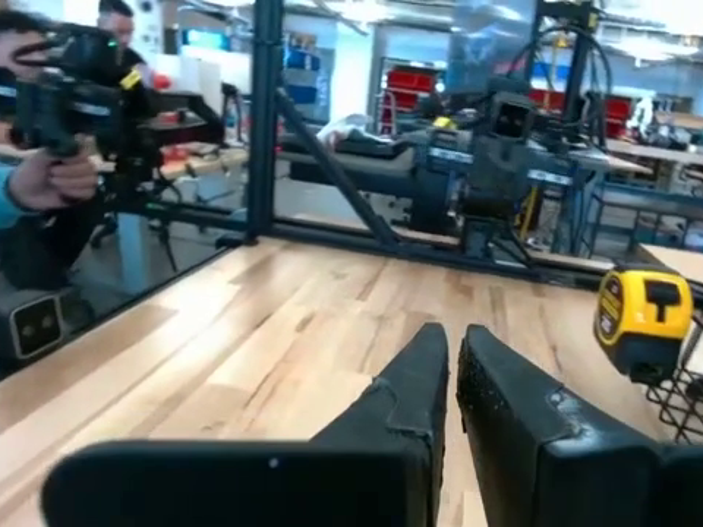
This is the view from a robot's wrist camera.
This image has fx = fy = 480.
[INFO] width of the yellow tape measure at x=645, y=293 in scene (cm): 7.2
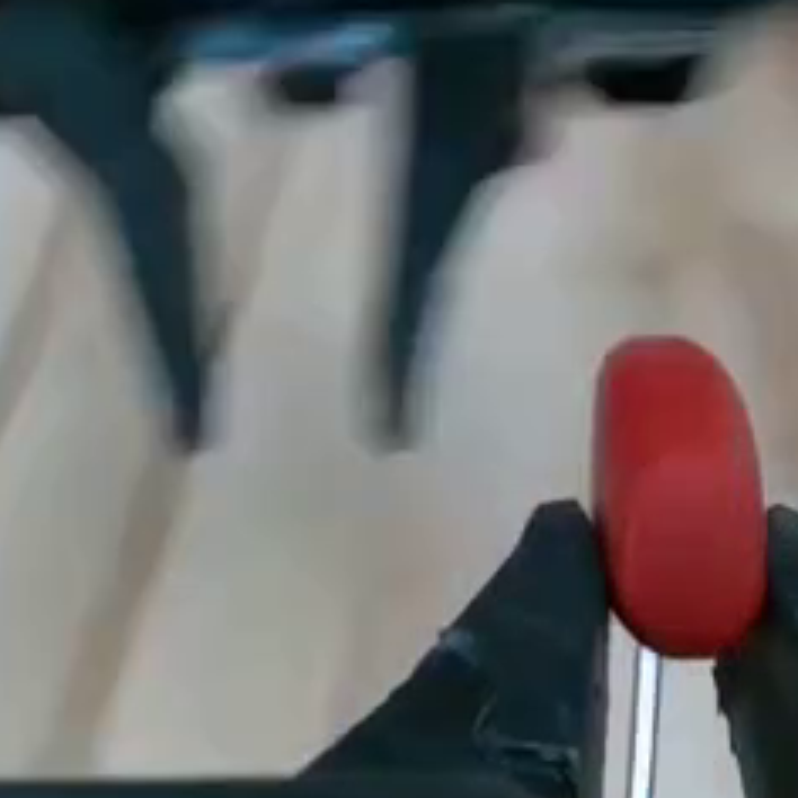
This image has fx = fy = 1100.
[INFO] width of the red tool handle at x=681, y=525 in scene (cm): 1.4
